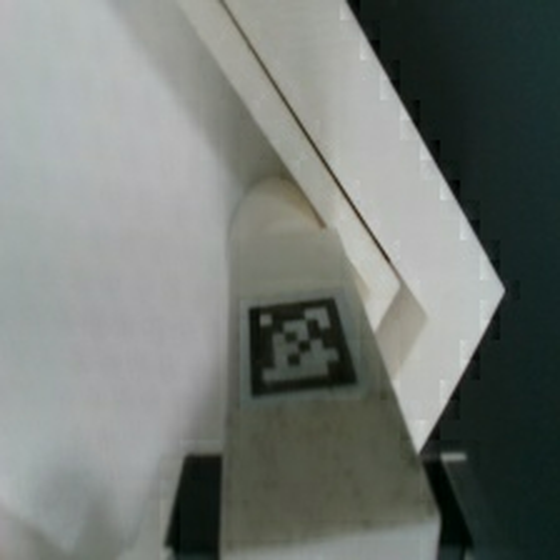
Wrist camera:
Operator: What's the z-distance of the surface at (351,421) from the camera?
a: 7.4 cm
b: 51.6 cm
c: 14.2 cm
d: 27.1 cm
Robot: a
Operator: Estimate the distance that separates the surface at (351,421) and the surface at (303,231).
a: 11.6 cm
b: 18.1 cm
c: 4.8 cm
d: 7.5 cm
Robot: c
Operator: Give me the depth of the surface at (31,201).
a: 12.5 cm
b: 27.2 cm
Robot: a
Operator: The surface at (18,356) is how far from the camera?
a: 9.4 cm
b: 13.5 cm
Robot: b
Operator: What's the distance to the surface at (313,83) from the camera position?
a: 7.1 cm
b: 10.2 cm
Robot: b
